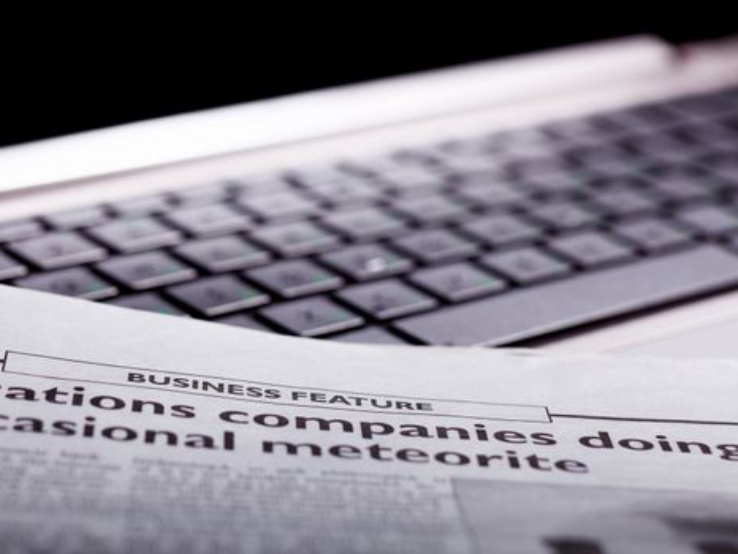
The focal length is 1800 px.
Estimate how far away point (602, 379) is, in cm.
25.8
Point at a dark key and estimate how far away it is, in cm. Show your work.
Position in the image: (70, 284)
Endpoints: (18, 279), (116, 288)
Size in pixels = √((116 - 18)² + (288 - 279)²) = 98 px
True size ≈ 1.6 cm
Depth = focal length × true size / size in pixels = 1800 × 1.6 / 98 = 29.4 cm
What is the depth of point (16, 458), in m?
0.23
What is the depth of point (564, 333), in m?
0.29
